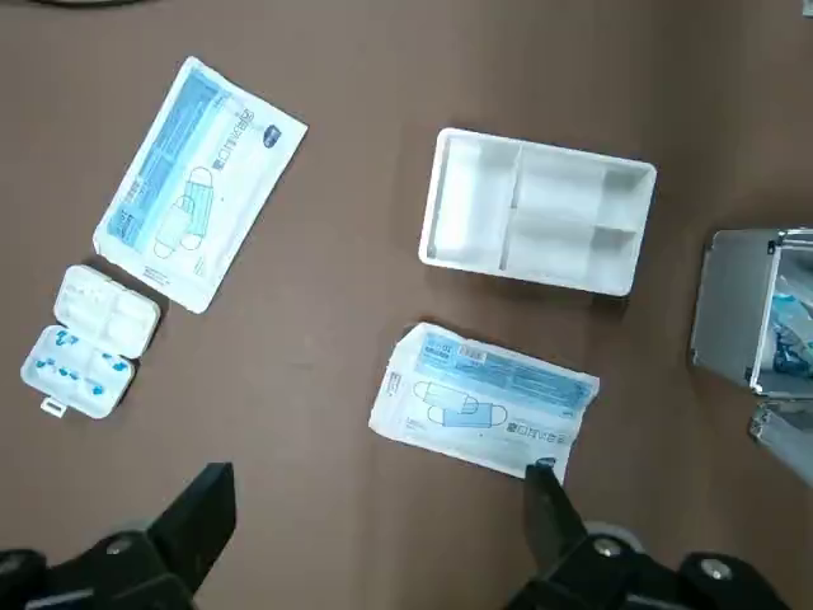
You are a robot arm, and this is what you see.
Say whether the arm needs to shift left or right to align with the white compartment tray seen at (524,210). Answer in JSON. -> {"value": "right"}
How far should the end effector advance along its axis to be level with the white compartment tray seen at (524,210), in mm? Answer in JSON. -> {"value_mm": 415}
